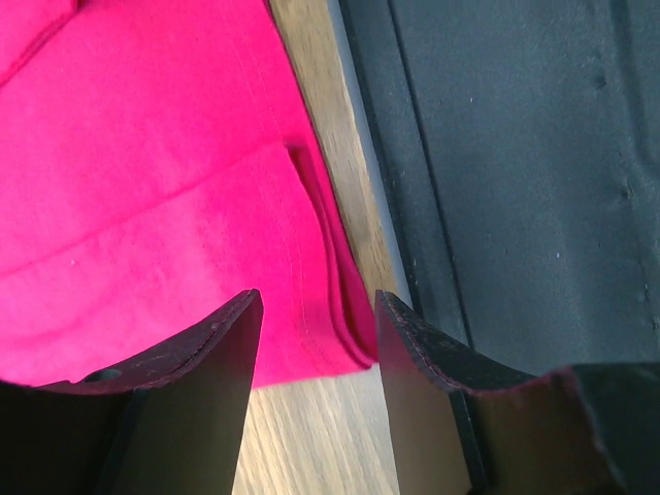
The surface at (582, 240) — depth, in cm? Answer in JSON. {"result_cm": 13.6}
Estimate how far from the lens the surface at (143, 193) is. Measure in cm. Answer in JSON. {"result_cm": 21.0}
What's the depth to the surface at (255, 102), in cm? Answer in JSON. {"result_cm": 17.4}
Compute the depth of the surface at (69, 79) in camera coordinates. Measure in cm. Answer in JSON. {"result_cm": 21.7}
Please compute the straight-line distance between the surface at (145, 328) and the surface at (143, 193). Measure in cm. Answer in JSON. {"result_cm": 7.3}
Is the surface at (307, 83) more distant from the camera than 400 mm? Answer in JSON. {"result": false}
